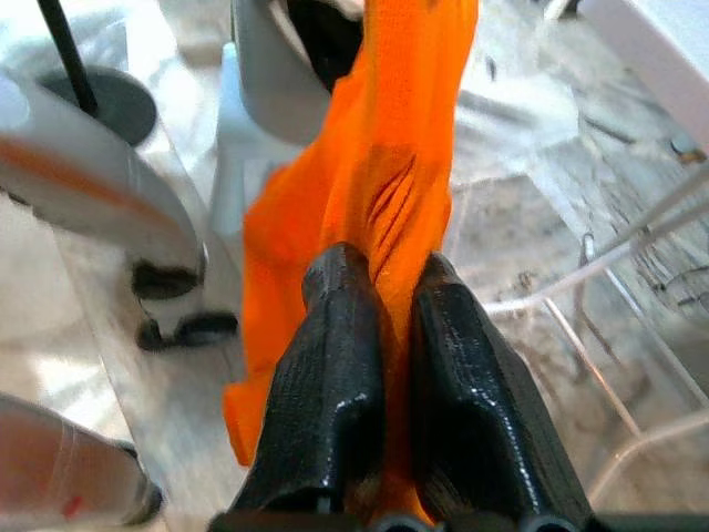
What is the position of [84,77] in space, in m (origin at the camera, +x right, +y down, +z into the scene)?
(-0.603, -0.406, 1.013)

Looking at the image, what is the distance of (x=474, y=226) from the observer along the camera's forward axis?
119.6cm

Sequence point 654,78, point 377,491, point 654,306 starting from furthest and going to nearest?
1. point 654,306
2. point 654,78
3. point 377,491

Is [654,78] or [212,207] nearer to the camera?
[654,78]

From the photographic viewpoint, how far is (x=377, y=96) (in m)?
0.078

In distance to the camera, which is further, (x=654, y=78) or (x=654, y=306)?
(x=654, y=306)

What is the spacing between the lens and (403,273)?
7.3cm

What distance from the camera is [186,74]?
124.5 centimetres

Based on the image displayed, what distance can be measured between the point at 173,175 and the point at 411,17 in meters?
1.092

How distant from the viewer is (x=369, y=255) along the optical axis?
7.7cm

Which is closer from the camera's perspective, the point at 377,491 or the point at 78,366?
the point at 377,491

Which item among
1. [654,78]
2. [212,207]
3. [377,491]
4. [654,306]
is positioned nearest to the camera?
[377,491]

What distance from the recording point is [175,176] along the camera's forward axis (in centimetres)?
106.9

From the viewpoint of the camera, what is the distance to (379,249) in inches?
2.98

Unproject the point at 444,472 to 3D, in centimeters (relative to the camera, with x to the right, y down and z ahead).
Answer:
(1.2, 2.9, 6.1)

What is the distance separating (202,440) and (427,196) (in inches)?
33.54

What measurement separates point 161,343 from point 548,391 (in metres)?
0.828

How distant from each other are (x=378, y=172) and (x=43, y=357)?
3.140ft

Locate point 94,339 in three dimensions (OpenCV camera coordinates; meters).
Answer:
(-0.485, 0.152, 0.844)

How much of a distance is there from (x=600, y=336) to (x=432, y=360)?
121.8cm

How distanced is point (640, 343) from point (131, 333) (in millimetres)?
1178

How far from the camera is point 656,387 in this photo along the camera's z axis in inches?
42.05

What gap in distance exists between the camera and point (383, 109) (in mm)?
78
